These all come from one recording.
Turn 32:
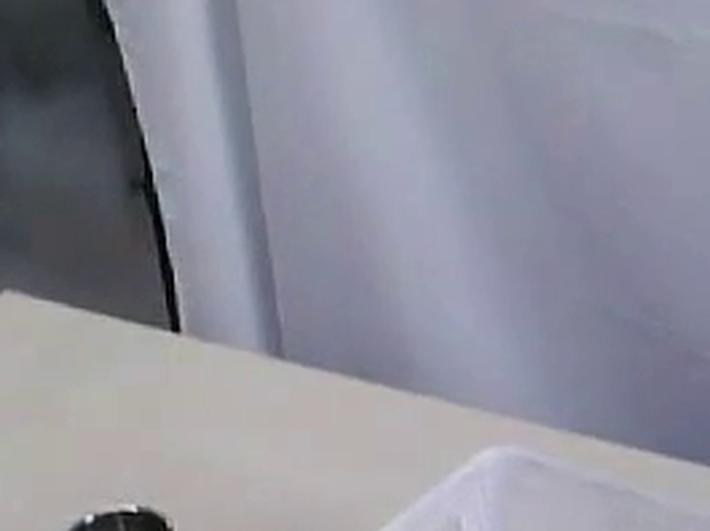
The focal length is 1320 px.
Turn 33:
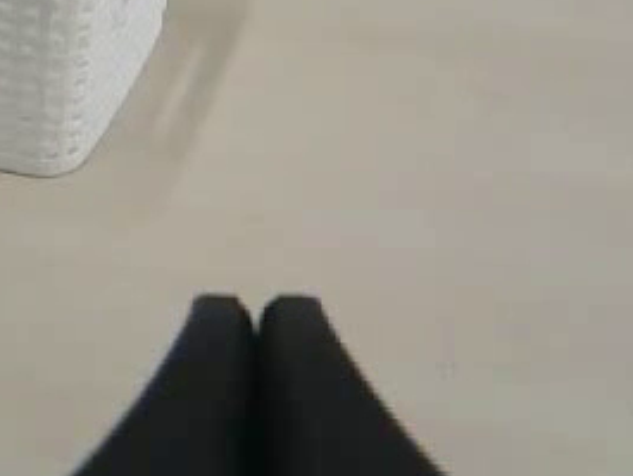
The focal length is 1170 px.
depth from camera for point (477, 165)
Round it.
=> That's 0.5m.
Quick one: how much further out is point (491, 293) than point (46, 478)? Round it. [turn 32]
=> Around 0.4m deeper.
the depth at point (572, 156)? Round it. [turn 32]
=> About 1.2m.
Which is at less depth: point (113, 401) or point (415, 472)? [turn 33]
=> The closer one is point (415, 472).
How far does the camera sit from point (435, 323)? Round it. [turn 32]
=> Maybe 1.3m.
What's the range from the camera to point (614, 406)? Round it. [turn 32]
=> Around 1.3m.
